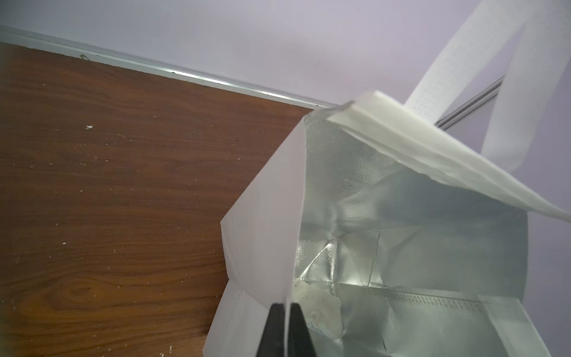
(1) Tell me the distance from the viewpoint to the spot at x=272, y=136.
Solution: About 454 millimeters.
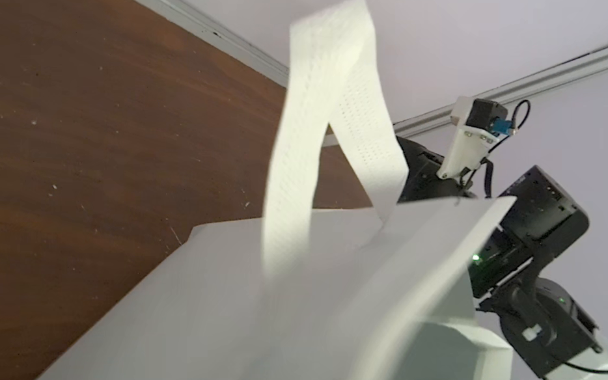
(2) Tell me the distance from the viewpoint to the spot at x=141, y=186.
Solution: About 423 millimeters.
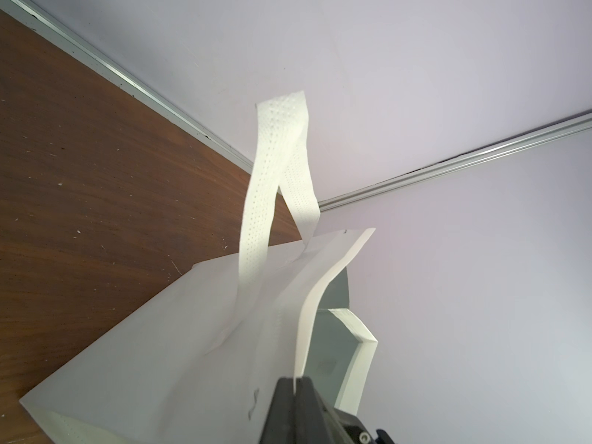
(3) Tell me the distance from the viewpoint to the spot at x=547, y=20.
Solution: About 400 millimeters.
